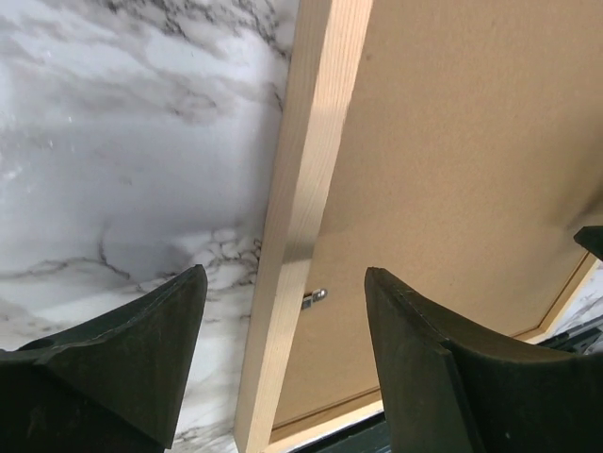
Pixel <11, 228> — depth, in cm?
11.6 cm
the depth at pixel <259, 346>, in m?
0.184 m
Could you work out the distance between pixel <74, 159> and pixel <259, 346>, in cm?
11.7 cm
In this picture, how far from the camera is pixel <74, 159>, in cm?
11.5 cm
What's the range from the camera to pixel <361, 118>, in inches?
6.2 in
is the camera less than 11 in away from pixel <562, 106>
Yes
